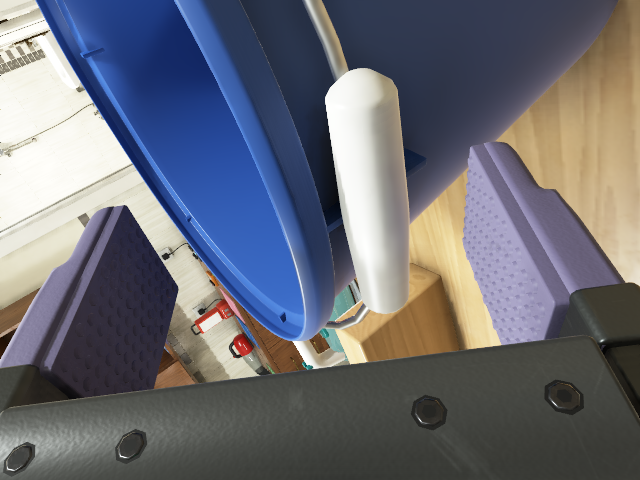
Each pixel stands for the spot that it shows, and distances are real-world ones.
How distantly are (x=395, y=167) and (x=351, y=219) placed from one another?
2.1cm

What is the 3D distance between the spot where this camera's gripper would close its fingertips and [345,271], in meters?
0.049

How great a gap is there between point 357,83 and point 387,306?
8.1 centimetres

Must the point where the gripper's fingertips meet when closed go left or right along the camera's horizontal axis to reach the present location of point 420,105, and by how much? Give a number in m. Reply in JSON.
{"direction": "right", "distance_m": 0.040}

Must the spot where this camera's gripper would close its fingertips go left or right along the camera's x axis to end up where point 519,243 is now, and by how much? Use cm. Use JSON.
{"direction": "right", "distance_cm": 4.5}

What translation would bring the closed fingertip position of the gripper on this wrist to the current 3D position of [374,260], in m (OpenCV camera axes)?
(0.022, 0.011, 0.006)

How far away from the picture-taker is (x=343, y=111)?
10.4cm

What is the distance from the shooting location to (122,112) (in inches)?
13.14

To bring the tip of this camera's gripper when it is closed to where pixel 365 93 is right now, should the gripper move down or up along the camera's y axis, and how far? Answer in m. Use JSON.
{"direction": "up", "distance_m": 0.030}

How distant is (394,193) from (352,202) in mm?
12

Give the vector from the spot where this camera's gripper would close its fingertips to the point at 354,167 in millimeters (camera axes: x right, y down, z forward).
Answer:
(13, -15, -17)

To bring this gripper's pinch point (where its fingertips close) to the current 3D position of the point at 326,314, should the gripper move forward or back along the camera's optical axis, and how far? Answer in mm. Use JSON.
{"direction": "forward", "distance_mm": 40}

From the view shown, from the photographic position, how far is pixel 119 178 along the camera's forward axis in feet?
8.162

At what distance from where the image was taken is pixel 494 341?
0.570m

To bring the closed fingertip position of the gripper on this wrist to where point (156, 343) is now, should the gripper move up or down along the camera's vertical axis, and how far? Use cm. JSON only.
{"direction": "down", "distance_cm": 3.4}

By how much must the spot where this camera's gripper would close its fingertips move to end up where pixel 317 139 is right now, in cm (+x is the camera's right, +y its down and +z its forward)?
(0.4, -2.5, -0.4)

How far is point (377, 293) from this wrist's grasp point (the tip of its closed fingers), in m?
0.038

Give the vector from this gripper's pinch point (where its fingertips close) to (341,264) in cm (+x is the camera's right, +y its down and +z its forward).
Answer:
(1.3, 1.4, 3.5)

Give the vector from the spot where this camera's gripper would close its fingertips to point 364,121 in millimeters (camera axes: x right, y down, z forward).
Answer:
(15, -24, -27)

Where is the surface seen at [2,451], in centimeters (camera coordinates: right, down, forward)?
(-4.9, 3.2, 6.7)
